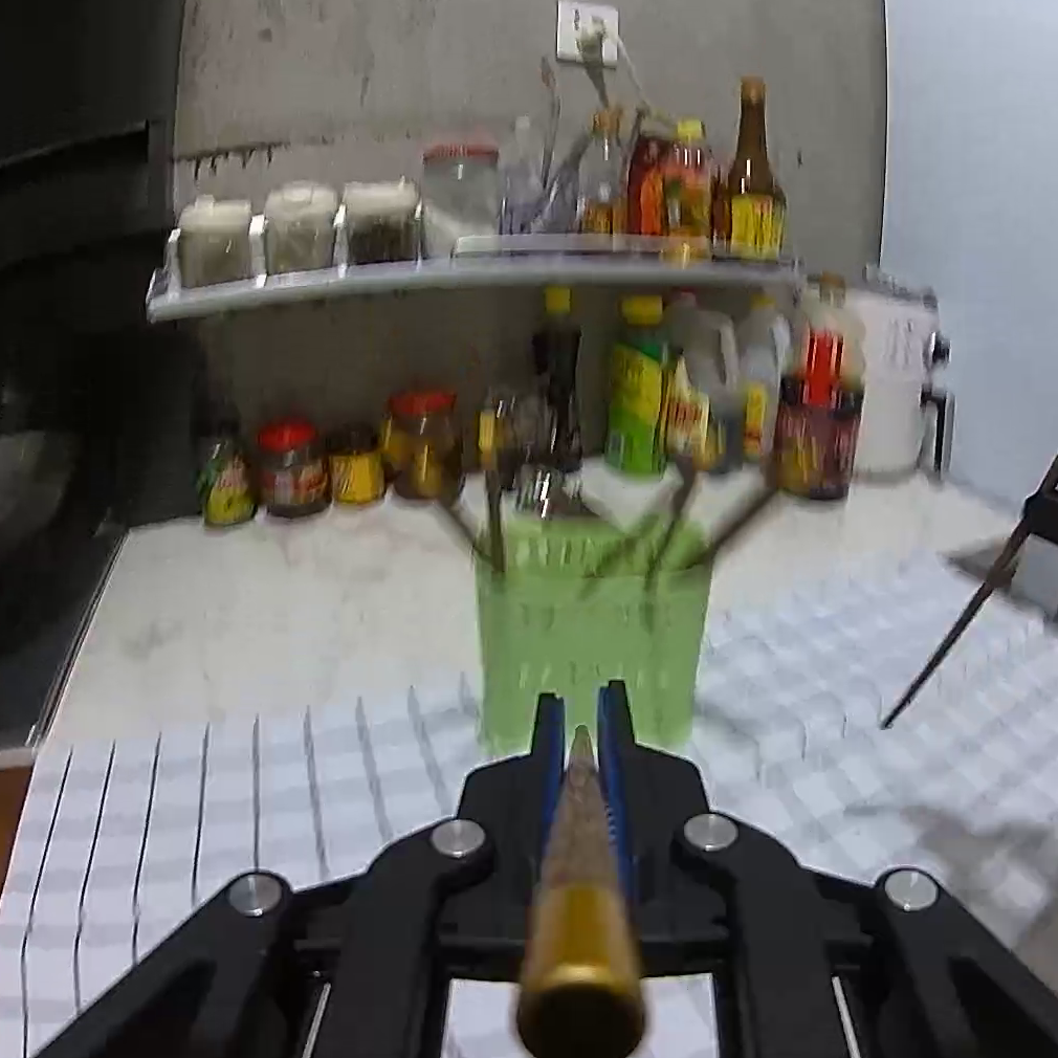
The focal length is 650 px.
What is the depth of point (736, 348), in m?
0.850
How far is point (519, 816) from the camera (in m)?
0.089
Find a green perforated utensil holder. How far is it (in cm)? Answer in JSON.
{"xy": [566, 633], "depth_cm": 36.5}
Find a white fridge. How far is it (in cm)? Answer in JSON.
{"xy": [1055, 159], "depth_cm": 57.6}
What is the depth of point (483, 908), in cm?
7.0
